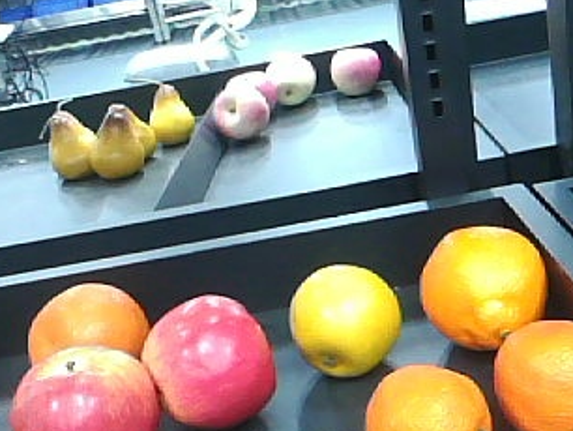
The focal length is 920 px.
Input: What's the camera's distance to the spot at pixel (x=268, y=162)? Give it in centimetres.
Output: 128 cm
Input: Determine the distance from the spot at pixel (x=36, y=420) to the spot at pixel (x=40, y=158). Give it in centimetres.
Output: 101 cm
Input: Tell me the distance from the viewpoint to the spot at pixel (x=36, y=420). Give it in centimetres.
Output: 59 cm
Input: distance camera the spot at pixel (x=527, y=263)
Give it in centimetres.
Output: 67 cm
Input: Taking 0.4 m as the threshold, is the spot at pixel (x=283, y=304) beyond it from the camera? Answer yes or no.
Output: yes
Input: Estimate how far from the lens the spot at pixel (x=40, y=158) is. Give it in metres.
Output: 1.54 m
